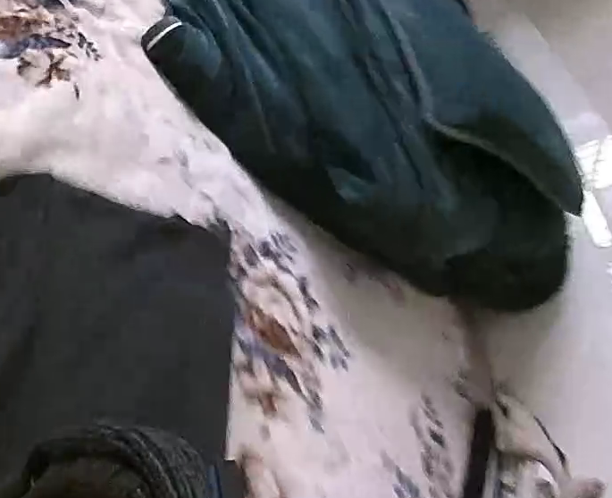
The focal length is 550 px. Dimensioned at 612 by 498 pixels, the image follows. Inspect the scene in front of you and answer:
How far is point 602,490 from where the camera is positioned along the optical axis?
2.541 ft

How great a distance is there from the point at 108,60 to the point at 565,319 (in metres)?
0.872

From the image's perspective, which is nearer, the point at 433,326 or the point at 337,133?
the point at 337,133

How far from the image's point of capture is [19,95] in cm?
38.7

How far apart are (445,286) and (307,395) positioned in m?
0.444

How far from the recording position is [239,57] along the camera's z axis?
1.803ft

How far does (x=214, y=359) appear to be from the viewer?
1.264ft

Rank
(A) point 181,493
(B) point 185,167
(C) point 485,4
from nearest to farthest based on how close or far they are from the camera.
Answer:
(A) point 181,493, (B) point 185,167, (C) point 485,4

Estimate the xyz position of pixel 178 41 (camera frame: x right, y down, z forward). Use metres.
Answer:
(-0.125, -0.223, 0.541)

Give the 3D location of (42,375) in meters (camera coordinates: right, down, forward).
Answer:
(-0.146, 0.069, 0.273)

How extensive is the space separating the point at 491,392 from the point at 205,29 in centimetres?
74.4

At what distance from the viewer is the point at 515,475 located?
675 millimetres

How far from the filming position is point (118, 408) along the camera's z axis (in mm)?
299

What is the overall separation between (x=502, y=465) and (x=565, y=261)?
1.292 feet

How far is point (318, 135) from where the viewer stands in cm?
54.4

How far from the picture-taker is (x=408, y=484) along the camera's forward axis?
1.776ft

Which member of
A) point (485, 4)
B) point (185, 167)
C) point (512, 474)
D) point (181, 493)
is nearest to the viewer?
point (181, 493)

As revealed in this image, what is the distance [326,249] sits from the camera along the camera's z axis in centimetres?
61.9

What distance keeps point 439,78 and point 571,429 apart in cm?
65.6

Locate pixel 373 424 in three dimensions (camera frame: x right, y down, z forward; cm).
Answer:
(7.2, 17.3, 53.1)

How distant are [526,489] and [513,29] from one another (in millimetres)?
1074

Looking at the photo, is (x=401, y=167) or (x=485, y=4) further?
(x=485, y=4)

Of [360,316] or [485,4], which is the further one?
[485,4]
